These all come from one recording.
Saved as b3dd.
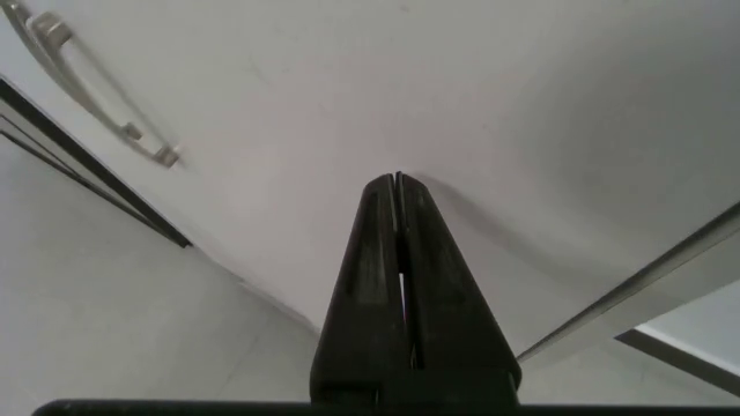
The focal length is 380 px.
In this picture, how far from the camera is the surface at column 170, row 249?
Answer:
962 millimeters
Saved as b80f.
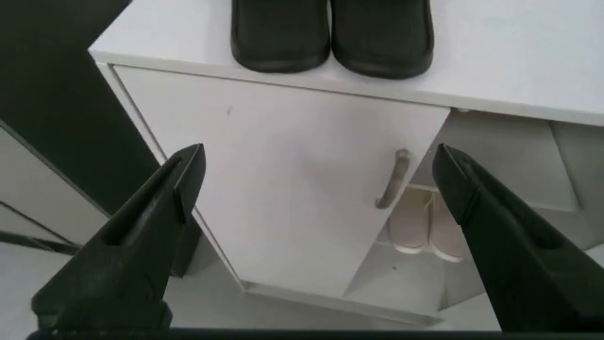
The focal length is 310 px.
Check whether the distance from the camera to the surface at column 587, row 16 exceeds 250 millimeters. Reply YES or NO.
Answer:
YES
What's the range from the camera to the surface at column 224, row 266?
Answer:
939 millimeters
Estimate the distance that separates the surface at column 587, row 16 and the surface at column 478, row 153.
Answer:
213 millimeters
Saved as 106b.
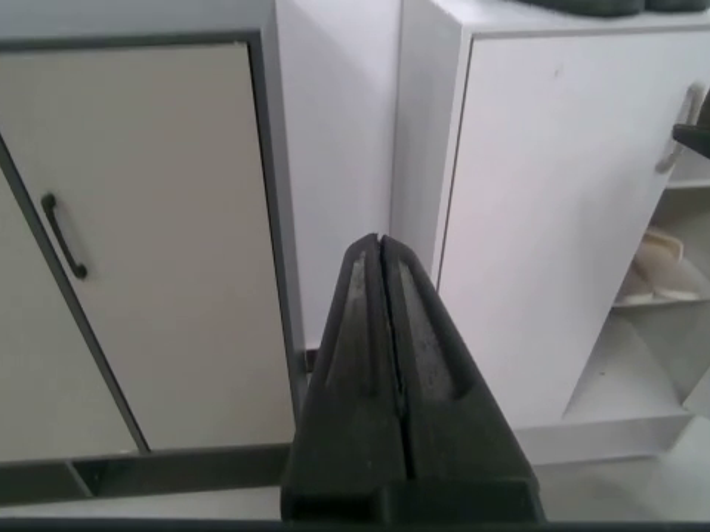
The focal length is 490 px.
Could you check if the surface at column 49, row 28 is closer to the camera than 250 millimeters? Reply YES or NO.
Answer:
NO
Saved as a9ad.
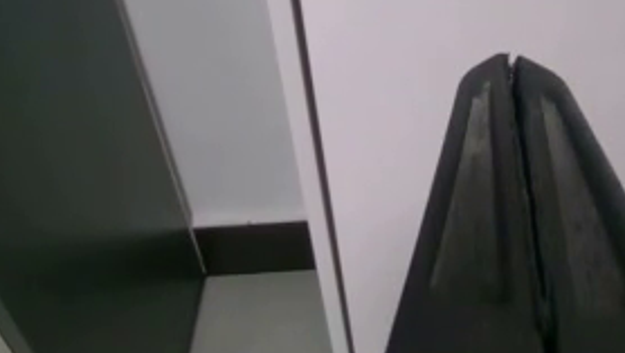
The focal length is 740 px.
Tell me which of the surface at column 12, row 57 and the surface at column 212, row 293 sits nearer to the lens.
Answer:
the surface at column 12, row 57
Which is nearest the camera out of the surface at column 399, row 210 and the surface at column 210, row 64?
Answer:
the surface at column 399, row 210
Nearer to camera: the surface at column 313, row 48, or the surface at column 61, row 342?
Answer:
the surface at column 313, row 48
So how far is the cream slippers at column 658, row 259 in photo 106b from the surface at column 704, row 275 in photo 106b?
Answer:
71 millimeters
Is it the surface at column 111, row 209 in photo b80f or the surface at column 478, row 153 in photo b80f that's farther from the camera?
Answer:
the surface at column 111, row 209 in photo b80f
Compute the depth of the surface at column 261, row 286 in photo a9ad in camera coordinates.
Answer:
807 millimeters
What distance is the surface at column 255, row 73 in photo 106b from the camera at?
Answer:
434 millimeters
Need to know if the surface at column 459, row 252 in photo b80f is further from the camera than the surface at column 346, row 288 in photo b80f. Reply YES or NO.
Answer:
NO
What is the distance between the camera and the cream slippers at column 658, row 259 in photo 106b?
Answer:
794 millimeters
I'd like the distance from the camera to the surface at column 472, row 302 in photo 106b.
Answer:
624 millimeters
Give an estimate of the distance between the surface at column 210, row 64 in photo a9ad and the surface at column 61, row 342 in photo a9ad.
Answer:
258 millimeters
